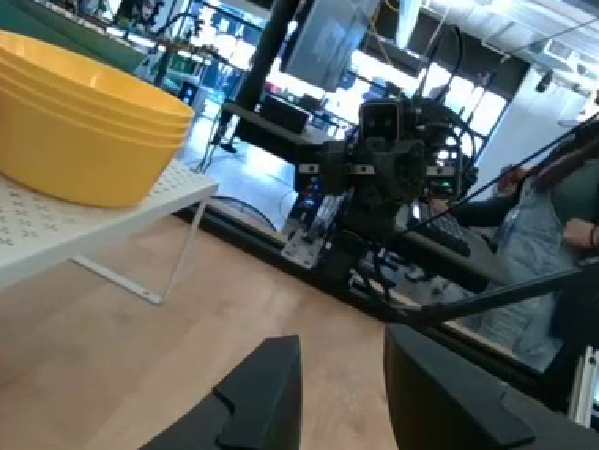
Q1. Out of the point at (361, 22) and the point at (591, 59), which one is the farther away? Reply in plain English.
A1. It's the point at (591, 59).

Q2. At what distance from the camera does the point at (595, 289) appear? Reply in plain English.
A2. 0.734 m from the camera.

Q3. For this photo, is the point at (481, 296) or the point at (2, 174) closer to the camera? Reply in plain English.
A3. The point at (2, 174) is the nearer one.

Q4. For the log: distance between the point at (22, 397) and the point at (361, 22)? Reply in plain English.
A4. Roughly 1.394 m in a straight line.

